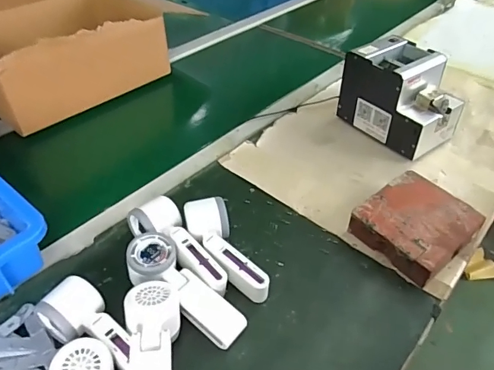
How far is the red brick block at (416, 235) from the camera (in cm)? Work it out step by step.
Opposite edges: (370, 195), (452, 259)
Actual size ≈ 14.7 cm
Size in the image = √((452 − 370)² + (259 − 195)²) = 104 px
Focal length ≈ 430 px
Depth = focal length × actual size ÷ size in the image = 430 × 14.7 ÷ 104 = 60.8 cm
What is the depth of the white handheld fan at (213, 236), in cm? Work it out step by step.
Opposite edges: (196, 200), (257, 303)
Actual size ≈ 15.6 cm
Size in the image = √((257 − 196)² + (303 − 200)²) = 120 px
Depth = focal length × actual size ÷ size in the image = 430 × 15.6 ÷ 120 = 55.9 cm
